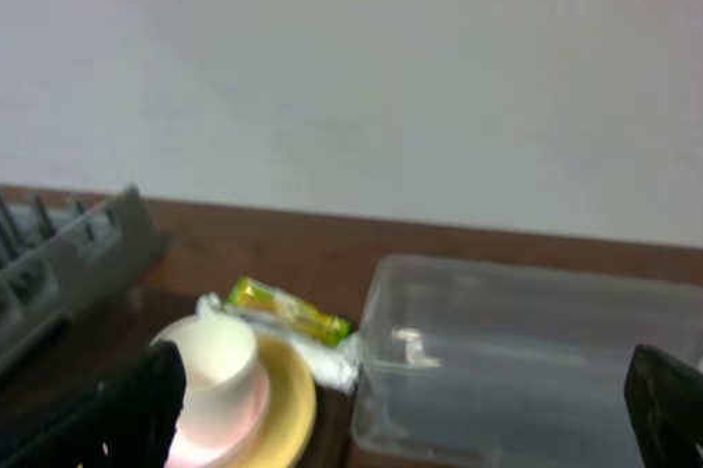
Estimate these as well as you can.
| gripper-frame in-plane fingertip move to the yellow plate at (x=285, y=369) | Left 11 cm and down 22 cm. |
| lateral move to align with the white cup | Left 15 cm. |
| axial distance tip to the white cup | 21 cm. |
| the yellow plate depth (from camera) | 41 cm. |
